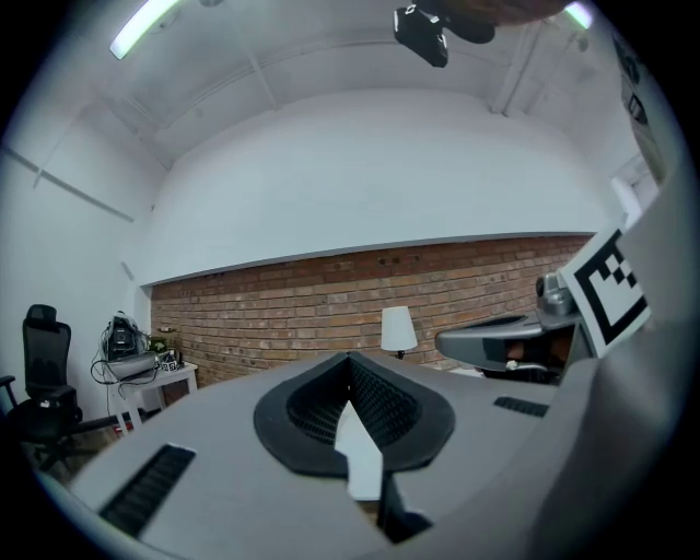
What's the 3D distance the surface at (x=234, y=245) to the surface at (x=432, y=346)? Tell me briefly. Estimated: 122.5 cm.
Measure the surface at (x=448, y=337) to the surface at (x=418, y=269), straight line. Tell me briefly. Straight line: 77.0 cm.
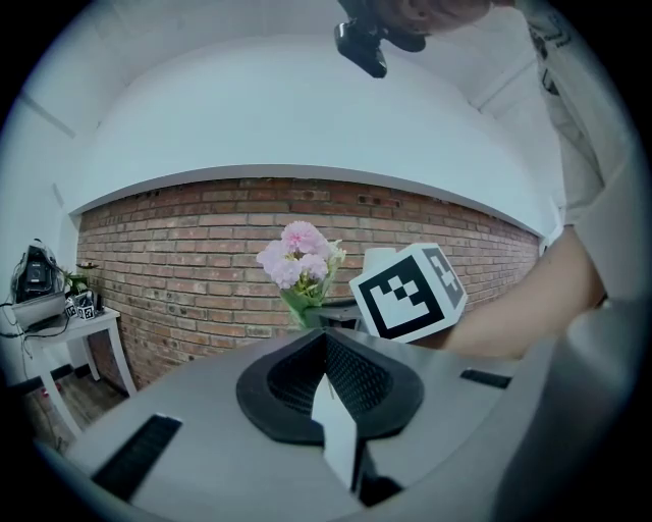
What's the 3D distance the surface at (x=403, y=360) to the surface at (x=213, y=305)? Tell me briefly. Estimated: 72.2 cm.
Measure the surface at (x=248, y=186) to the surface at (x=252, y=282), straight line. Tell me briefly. Straight line: 42.3 cm.
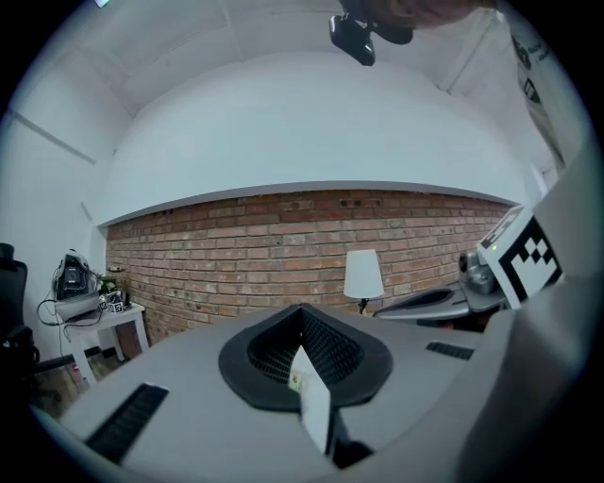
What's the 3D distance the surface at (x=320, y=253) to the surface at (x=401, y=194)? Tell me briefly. Estimated: 57.3 cm.
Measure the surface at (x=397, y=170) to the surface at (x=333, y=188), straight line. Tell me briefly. Straight line: 32.2 cm.
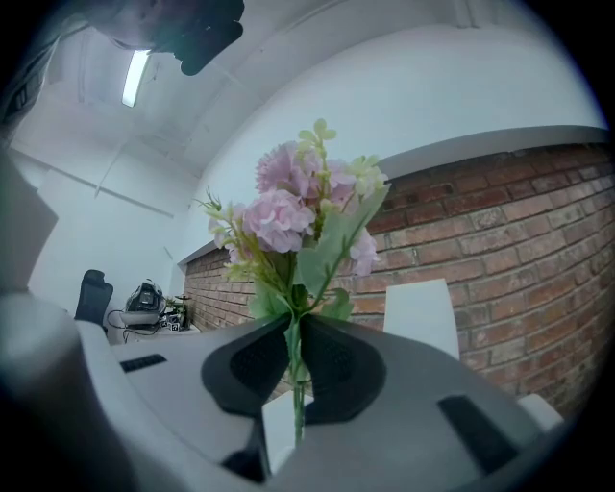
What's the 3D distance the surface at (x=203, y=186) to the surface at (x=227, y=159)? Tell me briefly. Estimated: 68.8 cm.
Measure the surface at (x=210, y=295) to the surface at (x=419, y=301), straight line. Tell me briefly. Straight line: 122.6 cm.
